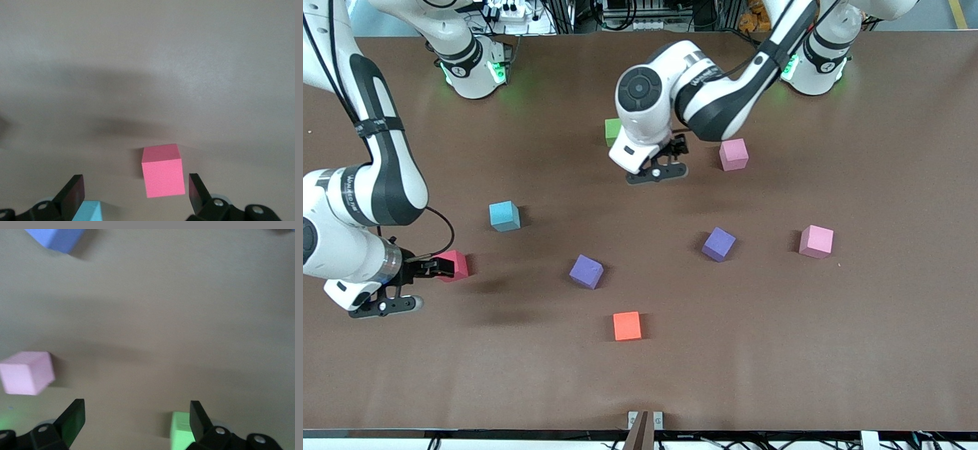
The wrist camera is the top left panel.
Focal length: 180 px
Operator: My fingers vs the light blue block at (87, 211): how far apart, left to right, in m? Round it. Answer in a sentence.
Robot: Laterally, the light blue block at (87, 211) lies away from the gripper tips by 0.10 m left.
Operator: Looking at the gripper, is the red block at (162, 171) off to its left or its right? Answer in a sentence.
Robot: The side of the gripper that the red block at (162, 171) is on is the right.
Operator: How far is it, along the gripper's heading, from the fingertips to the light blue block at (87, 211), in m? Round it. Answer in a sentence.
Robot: The along-axis distance from the fingertips to the light blue block at (87, 211) works out to 0.14 m.
